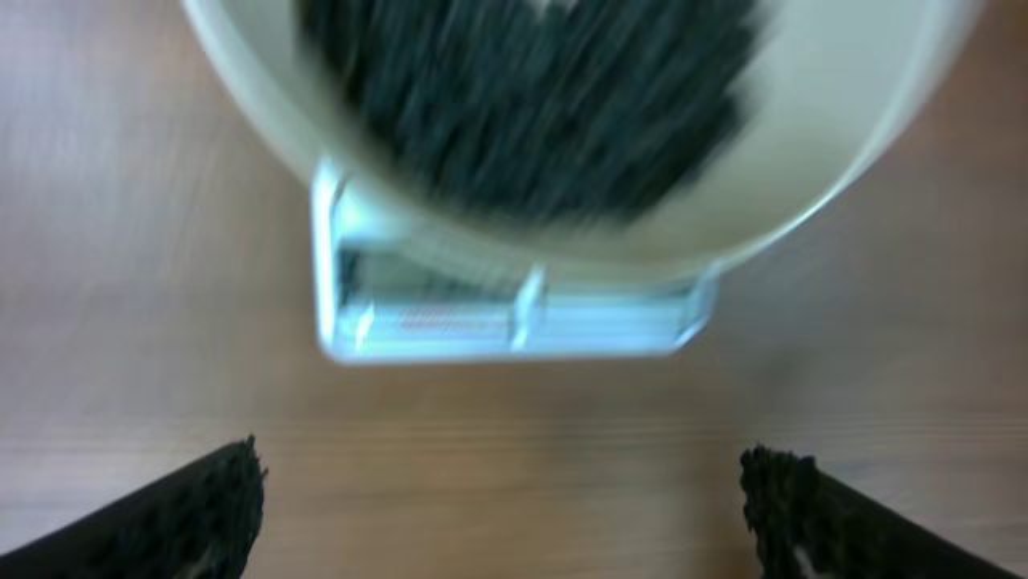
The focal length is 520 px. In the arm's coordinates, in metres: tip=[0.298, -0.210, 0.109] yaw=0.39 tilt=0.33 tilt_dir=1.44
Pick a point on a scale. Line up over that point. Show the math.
Scale: at (402, 314)
Spot straight below the gripper: (463, 322)
Error right in the picture ≈ -0.023 m
Error up in the picture ≈ 0.008 m
Picture right, in the arm's axes = (cos(yaw), sin(yaw)) = (cos(0.39), sin(0.39)) = (0.925, 0.380)
Picture up, in the arm's axes = (-sin(yaw), cos(yaw)) = (-0.380, 0.925)
Move = error right × picture right + error up × picture up = -0.023 × (0.925, 0.380) + 0.008 × (-0.380, 0.925) = (-0.024, -0.001) m
Target = tip + move = (0.298, -0.210) + (-0.024, -0.001) = (0.274, -0.211) m
Length of the move = √((-0.024)² + (-0.001)²) = 0.024 m
Lined up before moving (within 0.02 m)? 0.024 ≥ 0.02, so no
